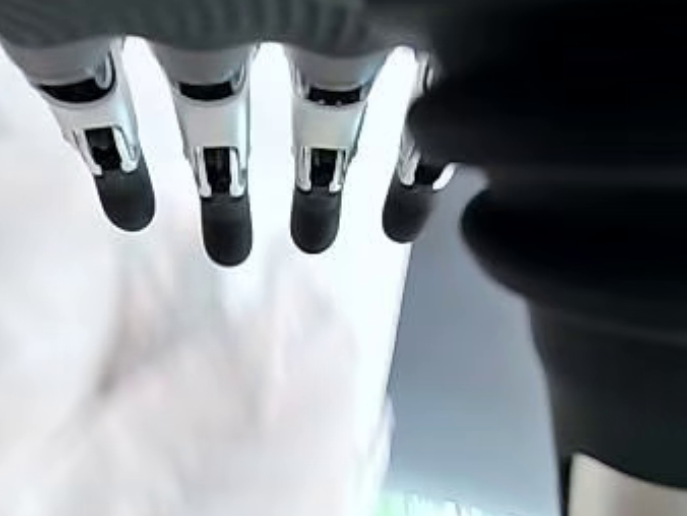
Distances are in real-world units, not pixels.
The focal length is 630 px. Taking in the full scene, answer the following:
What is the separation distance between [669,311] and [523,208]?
0.016 meters

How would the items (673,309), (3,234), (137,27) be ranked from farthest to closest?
(3,234), (137,27), (673,309)

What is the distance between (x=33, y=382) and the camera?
0.570 ft

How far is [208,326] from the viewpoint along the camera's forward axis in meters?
0.264

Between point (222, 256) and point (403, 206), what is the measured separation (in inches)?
2.04

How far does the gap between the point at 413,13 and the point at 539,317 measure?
0.030 m

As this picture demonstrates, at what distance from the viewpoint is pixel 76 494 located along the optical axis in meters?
0.191

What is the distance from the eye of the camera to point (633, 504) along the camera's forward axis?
59 mm

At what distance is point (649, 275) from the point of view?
0.051 m

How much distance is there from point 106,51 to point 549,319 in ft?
0.284

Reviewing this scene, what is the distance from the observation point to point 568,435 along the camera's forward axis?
0.063 meters

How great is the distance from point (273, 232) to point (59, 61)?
8.58 inches

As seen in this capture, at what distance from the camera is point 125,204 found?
6.15 inches

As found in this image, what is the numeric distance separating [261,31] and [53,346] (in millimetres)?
131

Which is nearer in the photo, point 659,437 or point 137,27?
point 659,437

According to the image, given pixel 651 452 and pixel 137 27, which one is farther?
pixel 137 27

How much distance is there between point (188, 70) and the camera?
0.385 ft

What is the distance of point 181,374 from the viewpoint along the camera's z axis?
246 mm

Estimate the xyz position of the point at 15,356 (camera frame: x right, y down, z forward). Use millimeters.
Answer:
(-89, 26, 167)

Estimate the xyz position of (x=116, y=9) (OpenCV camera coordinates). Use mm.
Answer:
(-28, -30, 86)

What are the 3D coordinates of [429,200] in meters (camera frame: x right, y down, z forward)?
(0.021, -0.014, 0.166)

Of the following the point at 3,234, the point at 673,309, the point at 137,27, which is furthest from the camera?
the point at 3,234
